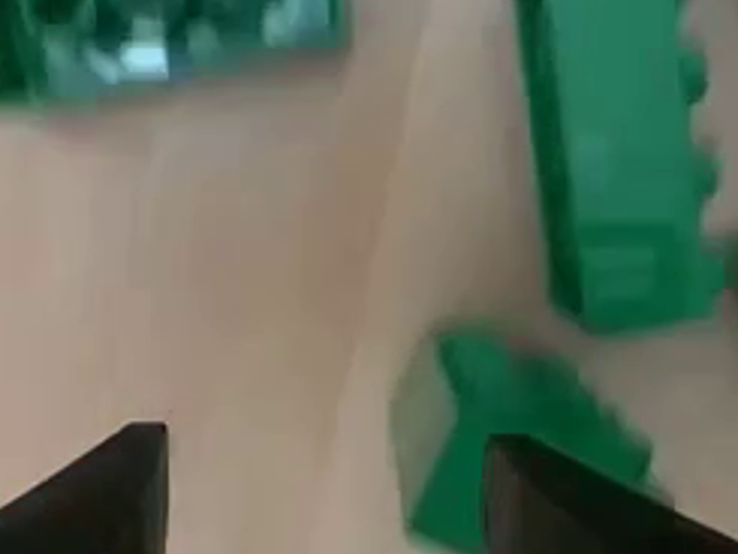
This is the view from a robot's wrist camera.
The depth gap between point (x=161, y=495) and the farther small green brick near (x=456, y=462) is 2 in.
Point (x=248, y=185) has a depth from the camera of 8 in.
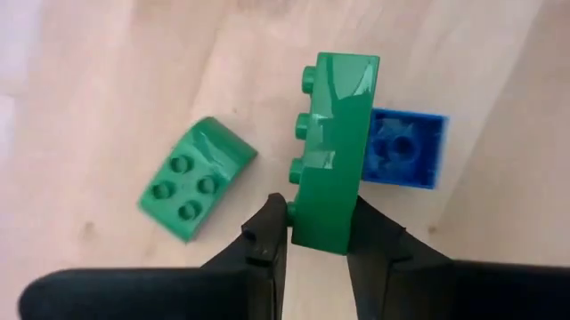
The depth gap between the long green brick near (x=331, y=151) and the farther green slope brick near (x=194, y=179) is 2 in.
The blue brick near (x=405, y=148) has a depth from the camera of 5 in.
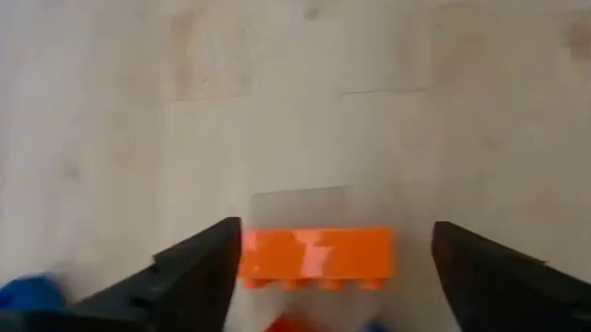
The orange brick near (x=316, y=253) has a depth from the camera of 5 in.
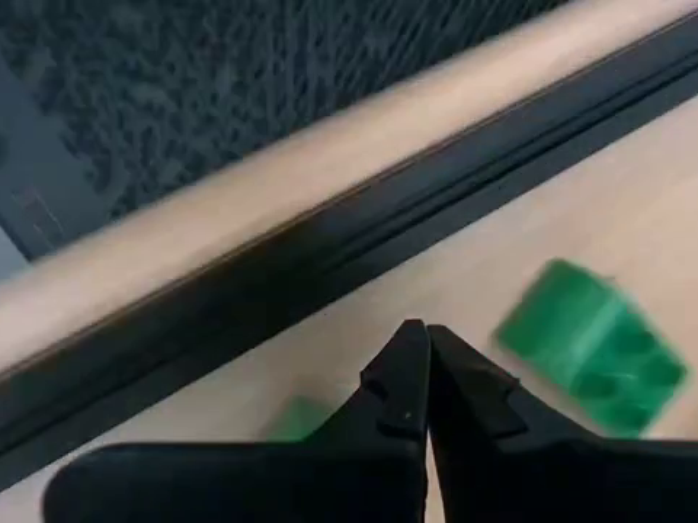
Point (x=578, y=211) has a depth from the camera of 6 in.
